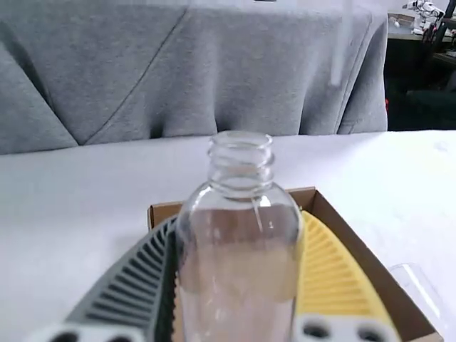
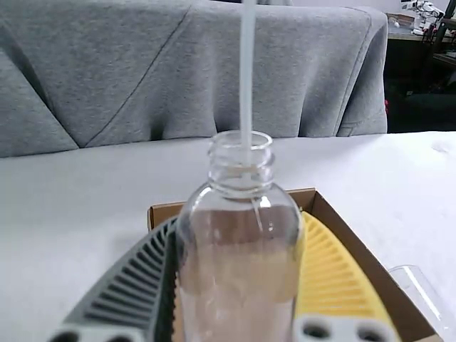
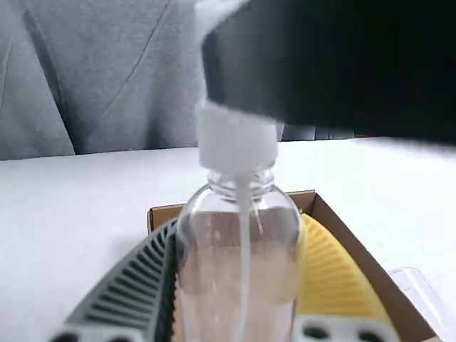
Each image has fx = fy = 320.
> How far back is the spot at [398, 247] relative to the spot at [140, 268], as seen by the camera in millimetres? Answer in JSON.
{"answer_mm": 224}
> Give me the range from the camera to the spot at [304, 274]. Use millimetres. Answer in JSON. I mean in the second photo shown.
{"answer_mm": 96}
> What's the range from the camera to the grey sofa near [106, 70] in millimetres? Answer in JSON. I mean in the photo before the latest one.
{"answer_mm": 376}
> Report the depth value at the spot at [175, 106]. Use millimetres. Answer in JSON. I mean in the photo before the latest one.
{"answer_mm": 431}
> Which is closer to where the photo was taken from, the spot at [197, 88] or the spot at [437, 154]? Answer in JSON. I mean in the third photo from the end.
{"answer": "spot at [197, 88]"}
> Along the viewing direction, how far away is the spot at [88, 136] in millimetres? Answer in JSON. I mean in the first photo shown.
{"answer_mm": 437}
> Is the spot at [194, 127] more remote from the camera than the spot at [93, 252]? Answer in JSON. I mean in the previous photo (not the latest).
{"answer": true}
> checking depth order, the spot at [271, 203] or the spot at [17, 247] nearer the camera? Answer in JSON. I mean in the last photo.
{"answer": "spot at [271, 203]"}
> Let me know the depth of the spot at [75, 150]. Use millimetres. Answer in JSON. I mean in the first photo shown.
{"answer_mm": 457}
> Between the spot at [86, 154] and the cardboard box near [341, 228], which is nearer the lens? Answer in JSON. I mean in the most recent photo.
{"answer": "cardboard box near [341, 228]"}
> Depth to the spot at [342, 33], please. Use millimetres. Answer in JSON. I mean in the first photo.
{"answer_mm": 411}
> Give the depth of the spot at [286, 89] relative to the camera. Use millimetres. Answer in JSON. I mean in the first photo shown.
{"answer_mm": 450}
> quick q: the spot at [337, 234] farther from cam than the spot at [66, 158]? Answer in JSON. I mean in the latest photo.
{"answer": false}
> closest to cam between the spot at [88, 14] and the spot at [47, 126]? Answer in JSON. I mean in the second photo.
{"answer": "spot at [88, 14]"}
